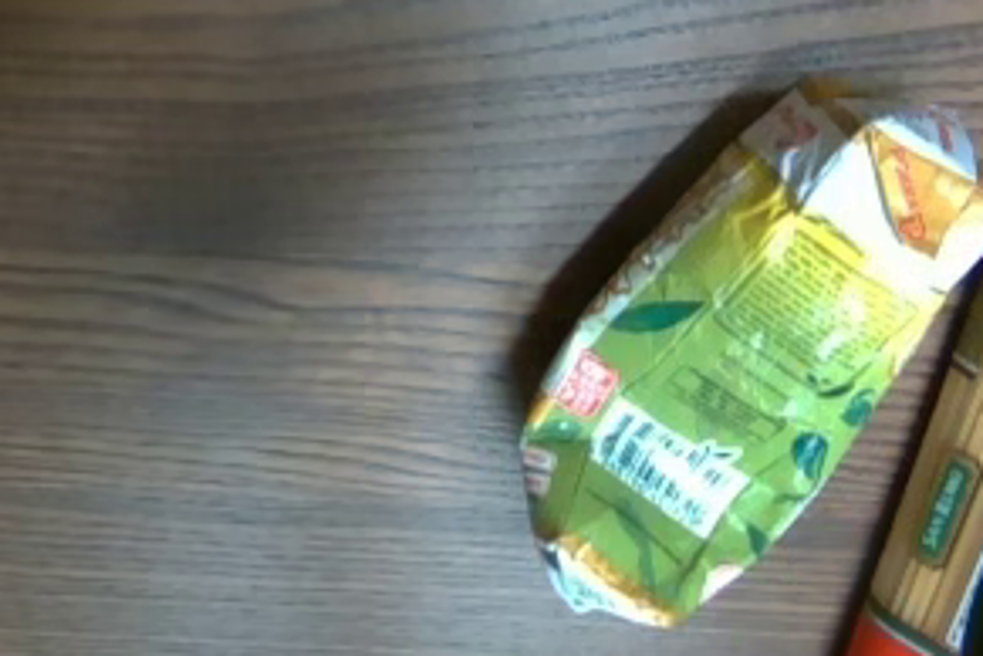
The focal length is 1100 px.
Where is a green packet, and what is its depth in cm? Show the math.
Position in the image: (751, 326)
Edges: (563, 596), (909, 108)
Size in the image = sqrt((909 - 563)^2 + (596 - 108)^2) = 598 px
Actual size: about 13.7 cm
Depth = focal length * actual size / size in the image = 1100 * 13.7 / 598 = 25.2 cm
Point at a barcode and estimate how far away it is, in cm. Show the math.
Position in the image: (677, 471)
Edges: (611, 420), (726, 503)
Size in the image = sqrt((726 - 611)^2 + (503 - 420)^2) = 142 px
Actual size: about 3.4 cm
Depth = focal length * actual size / size in the image = 1100 * 3.4 / 142 = 26.3 cm
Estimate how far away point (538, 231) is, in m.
0.286
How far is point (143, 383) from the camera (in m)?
0.299
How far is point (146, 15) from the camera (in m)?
0.267
